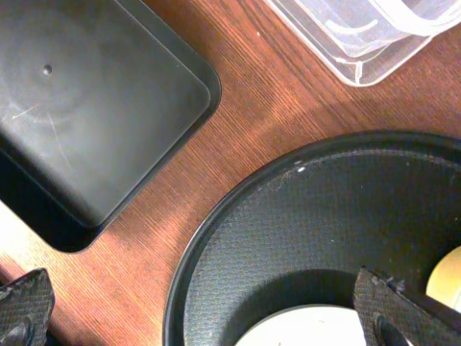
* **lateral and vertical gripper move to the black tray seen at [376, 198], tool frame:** right: 14.5 cm, down: 6.3 cm
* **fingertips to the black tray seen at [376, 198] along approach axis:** 15.8 cm
